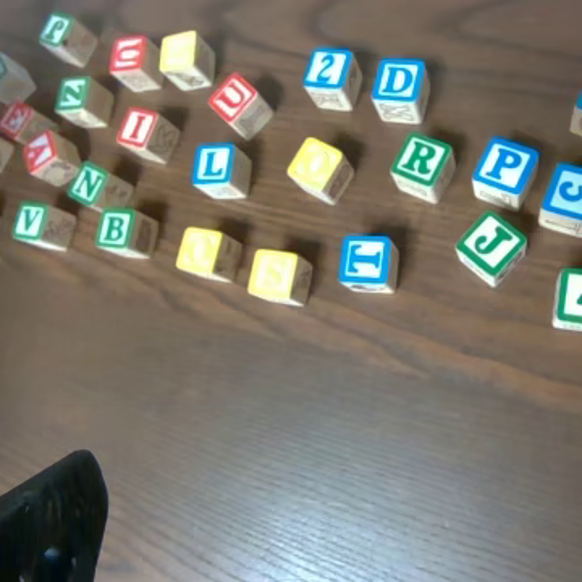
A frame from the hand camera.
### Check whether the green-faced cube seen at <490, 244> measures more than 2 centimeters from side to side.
Yes

